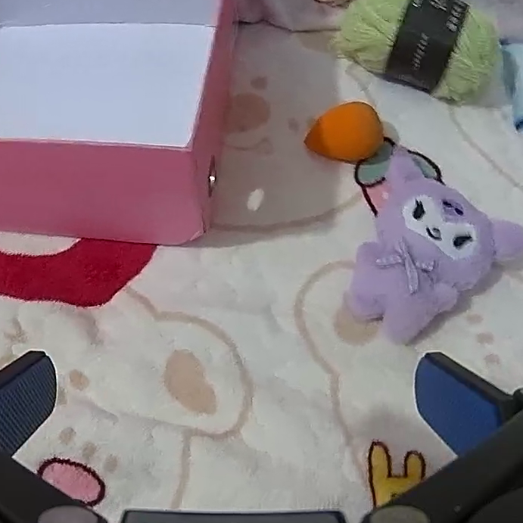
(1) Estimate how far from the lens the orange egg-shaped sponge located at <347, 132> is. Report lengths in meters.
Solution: 0.370
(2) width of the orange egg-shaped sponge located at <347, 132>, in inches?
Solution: 2.0
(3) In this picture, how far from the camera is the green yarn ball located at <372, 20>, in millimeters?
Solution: 378
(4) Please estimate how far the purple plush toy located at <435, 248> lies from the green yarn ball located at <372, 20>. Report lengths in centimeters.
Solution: 17.2
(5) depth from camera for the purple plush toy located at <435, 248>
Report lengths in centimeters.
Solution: 31.9
